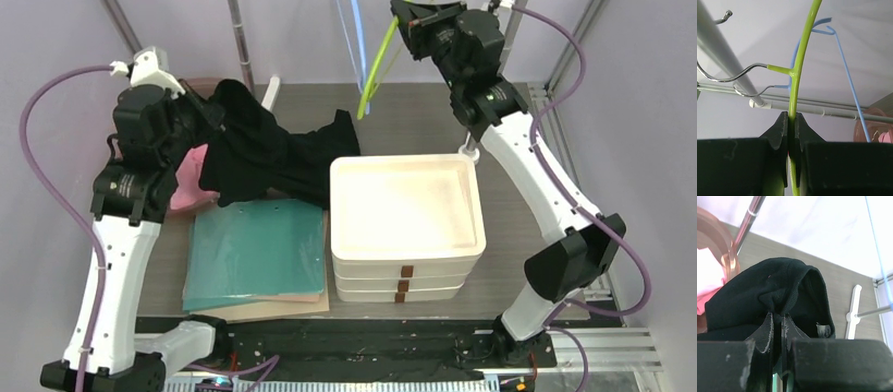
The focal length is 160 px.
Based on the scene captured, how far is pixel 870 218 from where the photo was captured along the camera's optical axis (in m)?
0.59

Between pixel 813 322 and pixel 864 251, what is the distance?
2.319 feet

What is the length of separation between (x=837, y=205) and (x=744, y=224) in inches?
13.61

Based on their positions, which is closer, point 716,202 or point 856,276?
point 716,202

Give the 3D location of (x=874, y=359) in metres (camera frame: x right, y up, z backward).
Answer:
(0.016, -0.013, -0.033)

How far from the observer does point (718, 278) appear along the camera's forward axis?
404 mm

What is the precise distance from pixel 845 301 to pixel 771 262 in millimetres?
685

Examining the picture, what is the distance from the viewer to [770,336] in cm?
8.9

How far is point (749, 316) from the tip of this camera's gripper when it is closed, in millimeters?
35

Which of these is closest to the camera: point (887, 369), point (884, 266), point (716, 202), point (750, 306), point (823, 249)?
point (887, 369)

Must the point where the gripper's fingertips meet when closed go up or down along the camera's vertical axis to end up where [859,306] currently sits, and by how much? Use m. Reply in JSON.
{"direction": "down", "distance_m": 0.046}

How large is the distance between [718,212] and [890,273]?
942 millimetres

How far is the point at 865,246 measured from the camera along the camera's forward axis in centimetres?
74.7

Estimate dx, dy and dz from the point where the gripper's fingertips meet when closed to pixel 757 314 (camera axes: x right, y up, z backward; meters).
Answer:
(-0.024, -0.002, -0.012)

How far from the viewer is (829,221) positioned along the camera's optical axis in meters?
0.61

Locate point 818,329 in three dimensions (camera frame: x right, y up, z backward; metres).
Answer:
(0.026, -0.040, -0.182)

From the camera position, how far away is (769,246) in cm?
67.4

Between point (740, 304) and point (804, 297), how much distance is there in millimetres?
70

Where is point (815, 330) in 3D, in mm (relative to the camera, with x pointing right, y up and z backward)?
(23, -42, -185)

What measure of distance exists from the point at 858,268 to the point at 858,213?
14.65 inches

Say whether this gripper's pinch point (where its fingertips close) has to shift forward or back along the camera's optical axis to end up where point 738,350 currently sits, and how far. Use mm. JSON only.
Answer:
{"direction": "back", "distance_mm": 117}

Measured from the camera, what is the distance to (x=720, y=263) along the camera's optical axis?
1.673ft

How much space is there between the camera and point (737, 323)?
0.543 feet

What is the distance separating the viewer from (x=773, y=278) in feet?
0.48

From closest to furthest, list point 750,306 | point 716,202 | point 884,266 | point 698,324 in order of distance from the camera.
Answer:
point 750,306, point 698,324, point 716,202, point 884,266

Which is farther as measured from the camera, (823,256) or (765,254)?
(823,256)
